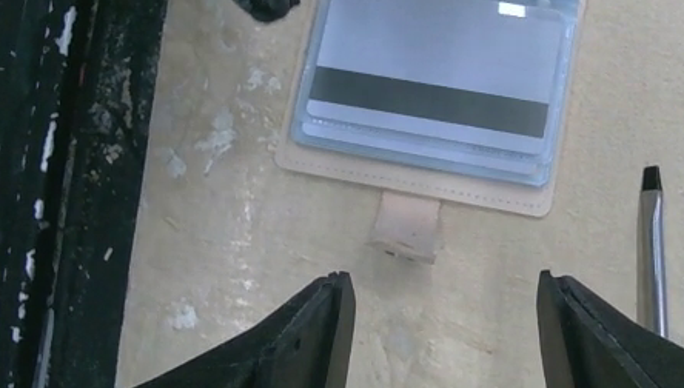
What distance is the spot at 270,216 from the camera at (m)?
0.261
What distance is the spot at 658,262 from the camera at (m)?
0.226
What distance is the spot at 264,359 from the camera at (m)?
0.092
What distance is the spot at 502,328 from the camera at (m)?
0.242
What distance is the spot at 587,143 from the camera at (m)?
0.238
